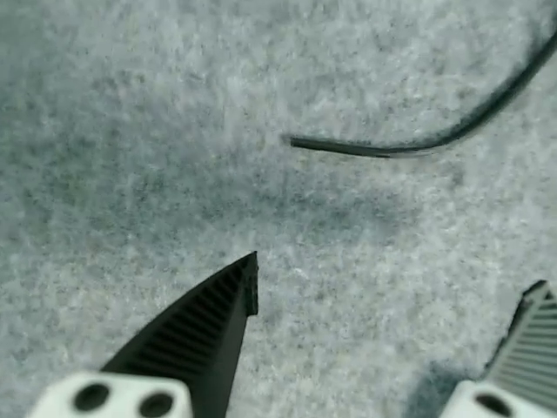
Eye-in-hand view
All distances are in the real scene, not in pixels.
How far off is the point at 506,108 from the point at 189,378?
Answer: ~130 millimetres
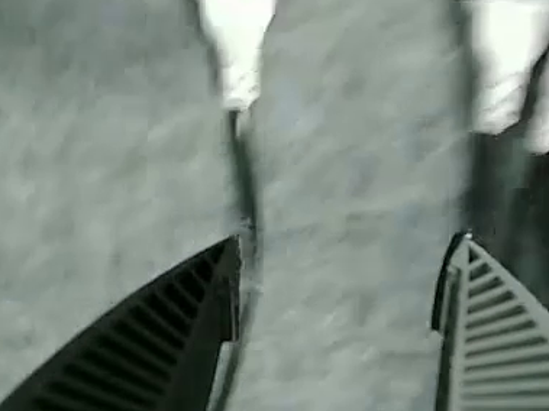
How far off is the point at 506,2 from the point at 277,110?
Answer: ~69 millimetres
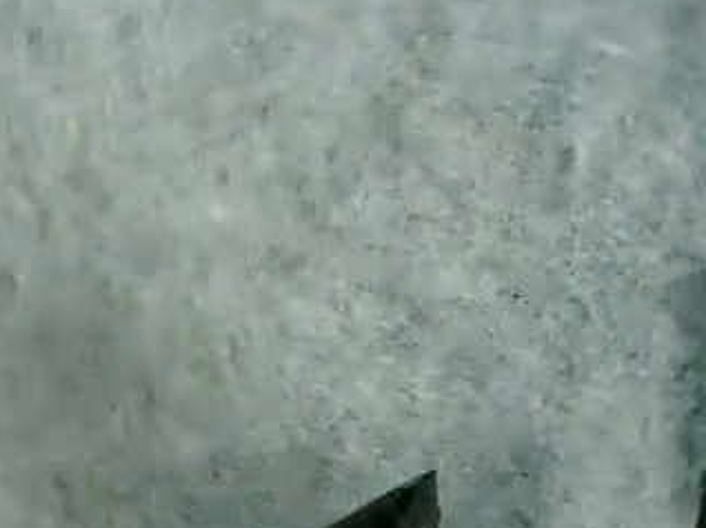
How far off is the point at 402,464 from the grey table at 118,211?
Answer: ~72 millimetres
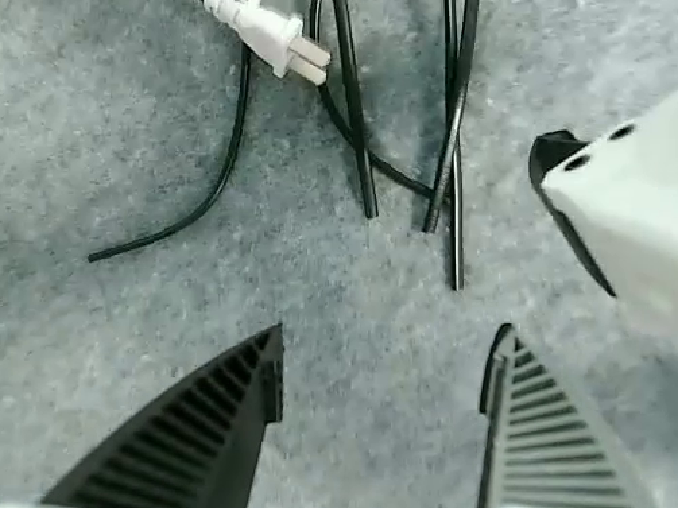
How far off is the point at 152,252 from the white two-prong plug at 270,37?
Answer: ~98 millimetres
